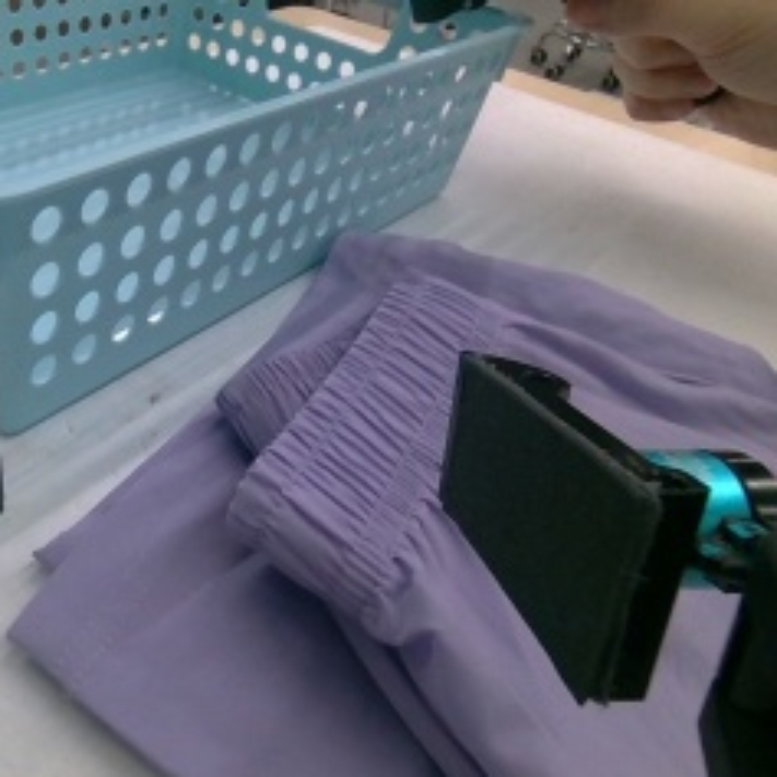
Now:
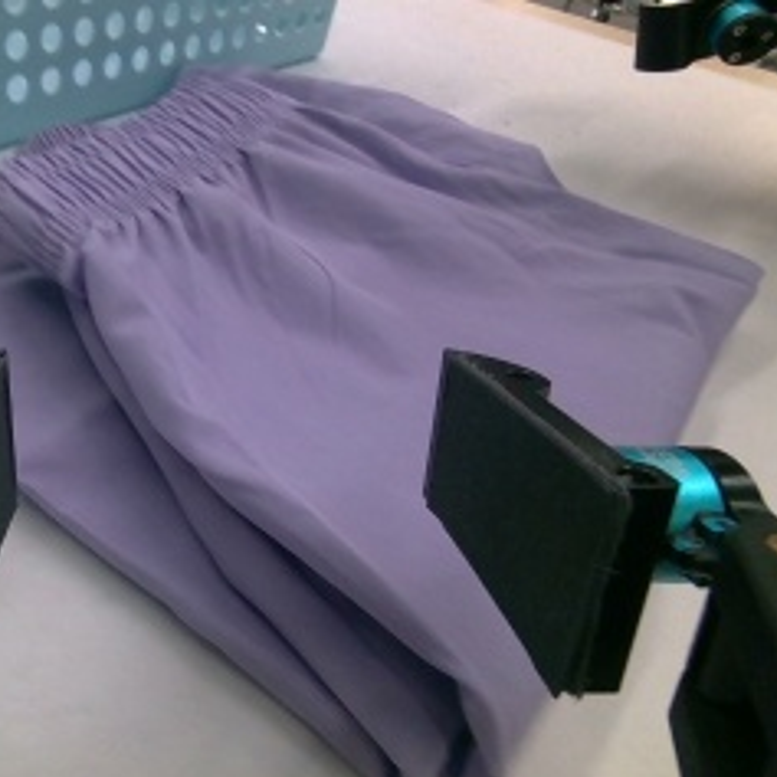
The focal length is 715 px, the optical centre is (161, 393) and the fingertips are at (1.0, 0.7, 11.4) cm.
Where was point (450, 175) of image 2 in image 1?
[686, 398]
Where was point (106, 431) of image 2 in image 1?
out of view
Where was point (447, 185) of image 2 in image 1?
[684, 411]
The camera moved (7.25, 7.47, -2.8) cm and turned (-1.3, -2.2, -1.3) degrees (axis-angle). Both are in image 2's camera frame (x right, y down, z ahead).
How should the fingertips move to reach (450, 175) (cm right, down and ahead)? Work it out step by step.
Match in image 1: (686, 398)
Lens distortion: small
With the camera's turn undone = (686, 398) rotated by (1.3, 2.2, 1.3) degrees = (729, 394)
Parallax in x = 729 - 450 = 279 px
Pixels from centre = 729 - 161 = 568 px
Depth = (focal length * move right - pixels from centre * move ahead) / parallax = (715 * 7.25 - 568 * (-2.8)) / 279 = (5183.75 - (-1590.4)) / 279 = 6774.15 / 279 = 24.3 cm
Right of the camera = (x - centre x) * depth / focal length = (450 - 161) * 24.3 / 715 = 9.8 cm
Down from the camera = (y - centre y) * depth / focal length = (175 - 393) * 24.3 / 715 = -7.4 cm
Offset = (right, down, depth) - fingertips = (9.8, -7.4, 24.3) - (1.0, 0.7, 11.4) = (8.8, -8.1, 12.9) cm
Between the fingers? no
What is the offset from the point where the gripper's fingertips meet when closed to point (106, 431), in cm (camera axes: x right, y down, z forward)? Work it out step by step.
Match in image 1: out of view, so can't triangulate
Estimated depth ≈ 16.6 cm
Right of the camera = (x - centre x) * depth / focal length = (106 - 161) * 16.6 / 715 = -1.3 cm
Down from the camera = (y - centre y) * depth / focal length = (431 - 393) * 16.6 / 715 = 0.9 cm
Offset = (right, down, depth) - fingertips = (-1.3, 0.9, 16.6) - (1.0, 0.7, 11.4) = (-2.3, 0.2, 5.2) cm
Between the fingers? no
